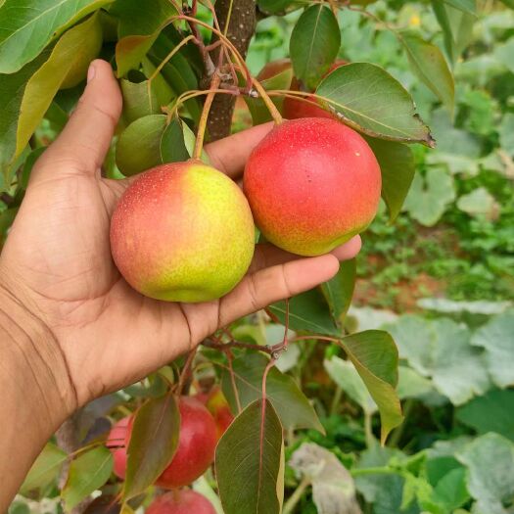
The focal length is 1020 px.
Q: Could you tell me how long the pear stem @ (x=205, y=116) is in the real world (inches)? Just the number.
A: 1.8
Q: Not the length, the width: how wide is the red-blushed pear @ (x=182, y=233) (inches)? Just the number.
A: 2.8
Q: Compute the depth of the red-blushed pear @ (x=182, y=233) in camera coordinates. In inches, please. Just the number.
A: 19.6
